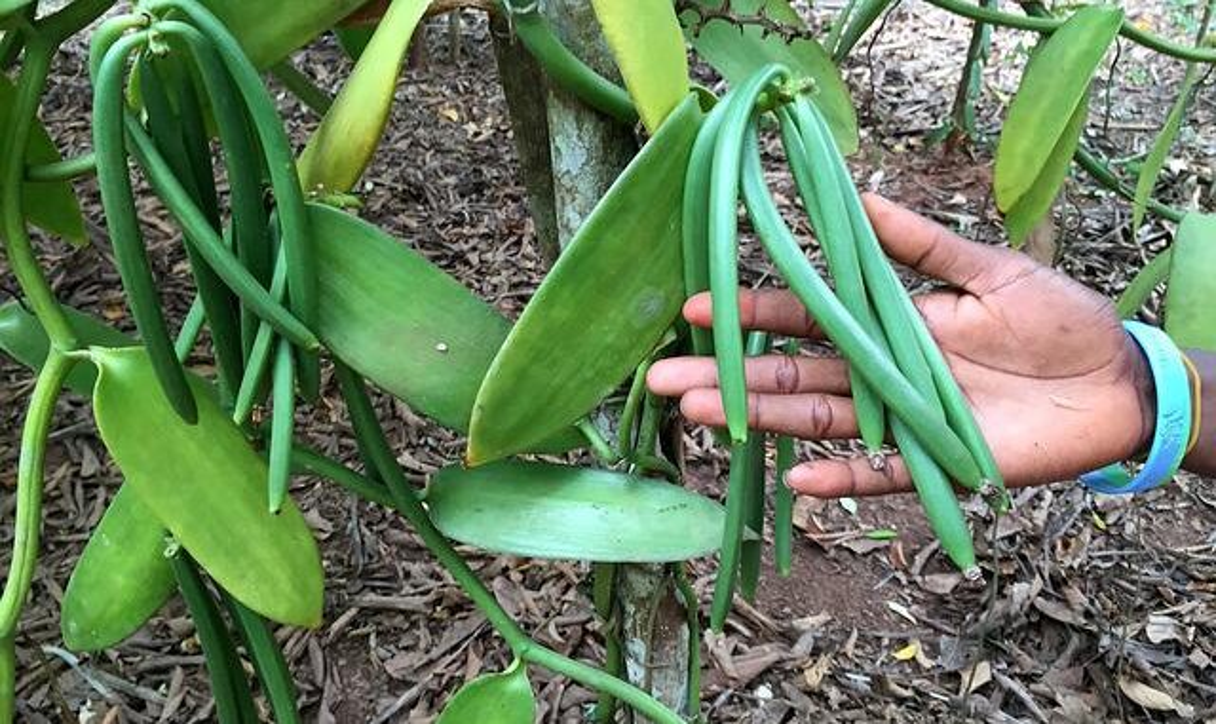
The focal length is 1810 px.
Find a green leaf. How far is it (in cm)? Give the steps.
Location: (595, 303)
Edges: (481, 462), (702, 116)
Apparent size = sqrt((702 - 481)**2 + (462 - 116)**2) = 411 px
Physical size ~ 14.2 cm
Depth = focal length * physical size / apparent size = 1810 * 14.2 / 411 = 62.5 cm
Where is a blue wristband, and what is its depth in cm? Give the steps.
Location: (1165, 419)
Edges: (1139, 491), (1173, 341)
Apparent size = sqrt((1173 - 1139)**2 + (491 - 341)**2) = 154 px
Physical size ~ 7.0 cm
Depth = focal length * physical size / apparent size = 1810 * 7.0 / 154 = 82.3 cm
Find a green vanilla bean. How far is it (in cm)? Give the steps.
Location: (914, 327)
Edges: (800, 99), (1006, 510)
Apparent size = sqrt((1006 - 800)**2 + (510 - 99)**2) = 460 px
Physical size ~ 16.0 cm
Depth = focal length * physical size / apparent size = 1810 * 16.0 / 460 = 63.0 cm
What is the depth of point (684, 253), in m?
0.64
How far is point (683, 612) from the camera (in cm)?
81.3
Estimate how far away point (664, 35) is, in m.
0.62
